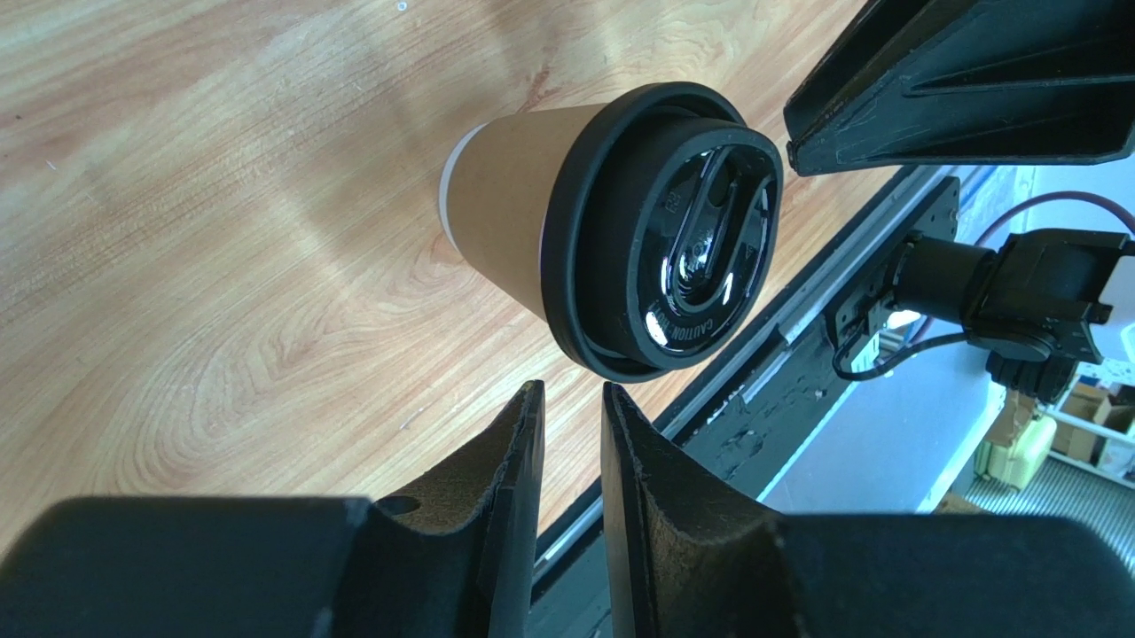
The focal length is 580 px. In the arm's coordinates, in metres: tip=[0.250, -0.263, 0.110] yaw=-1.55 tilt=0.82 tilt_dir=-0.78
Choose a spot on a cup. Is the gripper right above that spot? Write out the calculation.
Cup: pixel (526, 221)
Spot straight below the gripper: (413, 302)
Error right in the picture: about 0.005 m
Error up in the picture: about 0.041 m
Picture right, in the arm's axes = (cos(yaw), sin(yaw)) = (cos(-1.55), sin(-1.55)) = (0.021, -1.000)
Picture up, in the arm's axes = (-sin(yaw), cos(yaw)) = (1.000, 0.021)
Move = error right * picture right + error up * picture up = 0.005 * (0.021, -1.000) + 0.041 * (1.000, 0.021) = (0.041, -0.004) m
New position = tip + move = (0.250, -0.263) + (0.041, -0.004) = (0.291, -0.267) m
Distance to move = sqrt(0.041^2 + (-0.004)^2) = 0.041 m
Lined up (within 0.02 m)? 0.041 >= 0.02, so no
